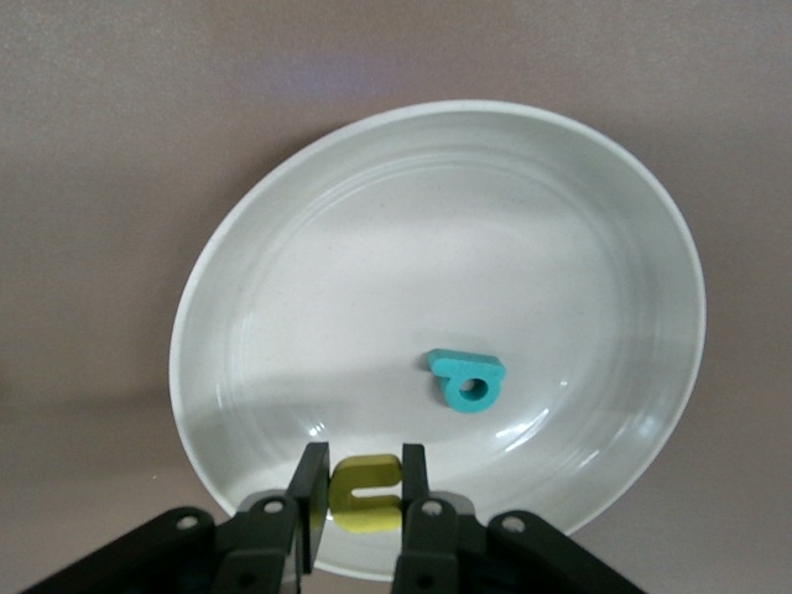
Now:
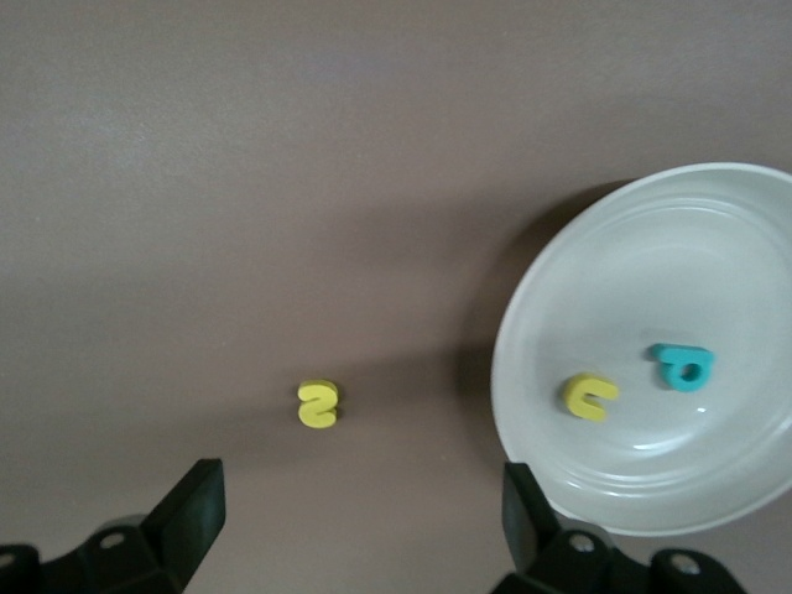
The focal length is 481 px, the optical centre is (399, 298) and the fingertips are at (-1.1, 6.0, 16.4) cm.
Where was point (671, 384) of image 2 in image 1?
[449, 403]
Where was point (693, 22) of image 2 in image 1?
out of view
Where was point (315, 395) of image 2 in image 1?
out of view
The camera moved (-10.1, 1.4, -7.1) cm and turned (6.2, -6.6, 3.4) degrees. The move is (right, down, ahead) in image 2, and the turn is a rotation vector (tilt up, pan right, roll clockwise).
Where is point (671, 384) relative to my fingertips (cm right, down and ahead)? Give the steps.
In image 1: (449, 403)
Lens distortion: small
With the camera's turn undone = (449, 403) rotated by (-6.2, 6.6, -3.4) degrees = (516, 457)
Disparity in x = 516 - 671 = -155 px
Pixels from centre = 516 - 399 = 117 px
Depth = (focal length * move right - pixels from centre * move ahead) / disparity = (481 * (-10.1) - 117 * (-7.1)) / (-155) = (-4858.1 - (-830.7)) / (-155) = -4027.4 / (-155) = 26.0 cm
Right of the camera ~ 14.9 cm
Down from the camera ~ 4.7 cm
From the fingertips = (right, down, depth) - fingertips = (14.9, 4.7, 26.0) - (-1.1, 6.0, 16.4) = (16.0, -1.3, 9.6) cm
Would closing now pinch that exact spot? no
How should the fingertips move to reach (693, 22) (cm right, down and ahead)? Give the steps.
In image 1: out of view, so can't triangulate
Estimated depth ~ 21.8 cm
Right of the camera ~ 13.5 cm
Down from the camera ~ -12.7 cm
From the fingertips = (right, down, depth) - fingertips = (13.5, -12.7, 21.8) - (-1.1, 6.0, 16.4) = (14.6, -18.7, 5.4) cm
Would closing now pinch that exact spot? no
